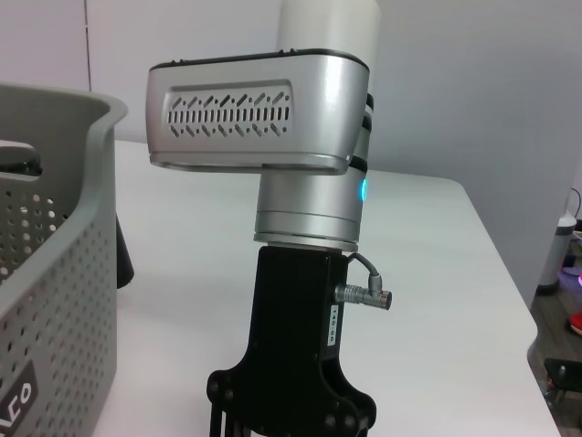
Depth estimate for the bin wall at (53, 274), please. It may not be in the frame, in which case answer "skip". about 0.253 m
